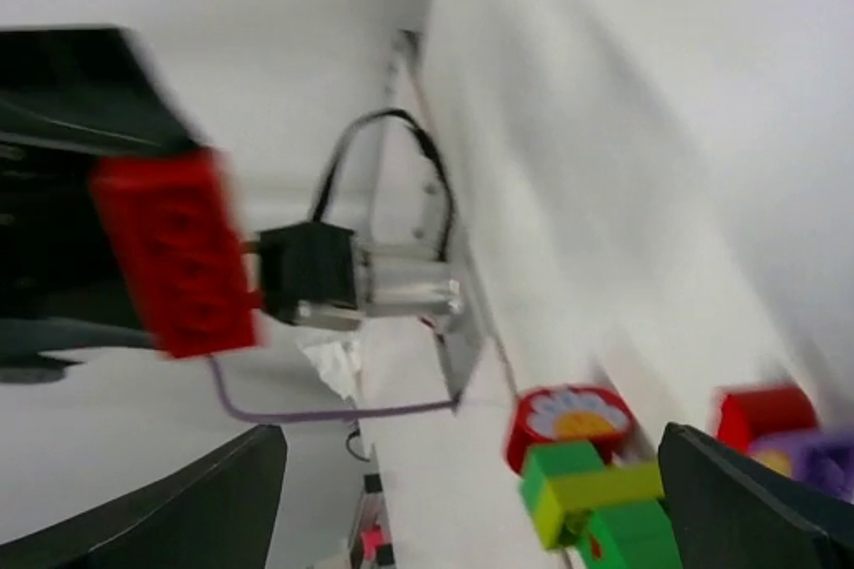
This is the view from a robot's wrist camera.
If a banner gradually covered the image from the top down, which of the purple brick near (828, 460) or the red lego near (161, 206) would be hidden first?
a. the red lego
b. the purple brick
a.
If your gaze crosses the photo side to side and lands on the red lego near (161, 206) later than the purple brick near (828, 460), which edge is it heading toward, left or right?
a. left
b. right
a.
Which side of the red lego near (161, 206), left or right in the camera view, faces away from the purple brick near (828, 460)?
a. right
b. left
b.
